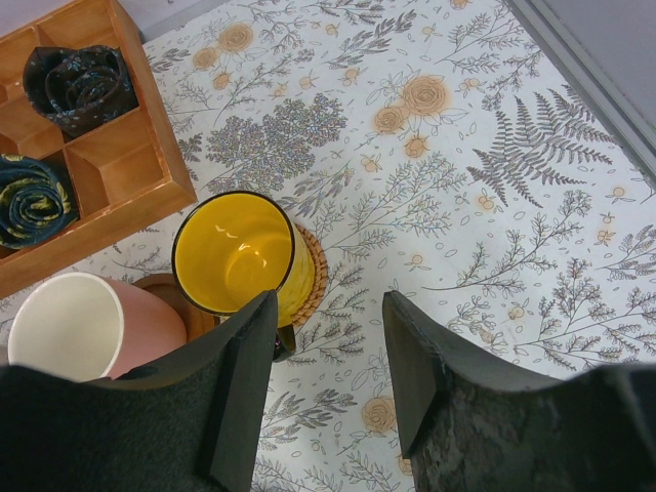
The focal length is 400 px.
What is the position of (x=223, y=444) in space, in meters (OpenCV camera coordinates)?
(-0.022, 0.039, 0.080)

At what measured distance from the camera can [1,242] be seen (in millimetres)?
344

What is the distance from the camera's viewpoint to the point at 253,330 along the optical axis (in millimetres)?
107

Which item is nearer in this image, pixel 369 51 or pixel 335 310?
pixel 335 310

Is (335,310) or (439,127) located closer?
(335,310)

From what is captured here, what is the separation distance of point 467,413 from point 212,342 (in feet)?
0.196

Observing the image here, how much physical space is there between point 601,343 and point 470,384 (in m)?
0.308

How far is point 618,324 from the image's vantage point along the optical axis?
305mm

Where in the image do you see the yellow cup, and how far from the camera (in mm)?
(231, 251), 347 mm

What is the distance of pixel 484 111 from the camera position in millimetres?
370

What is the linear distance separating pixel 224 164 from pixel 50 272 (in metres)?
0.201

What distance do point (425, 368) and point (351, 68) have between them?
384 millimetres

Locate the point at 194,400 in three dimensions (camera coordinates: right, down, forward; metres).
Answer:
(-0.022, 0.024, 0.064)

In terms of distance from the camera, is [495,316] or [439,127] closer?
[495,316]

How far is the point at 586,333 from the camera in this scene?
30.7 centimetres

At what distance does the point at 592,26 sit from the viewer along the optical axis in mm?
374

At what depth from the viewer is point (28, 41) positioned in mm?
434

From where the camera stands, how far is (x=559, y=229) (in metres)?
0.331
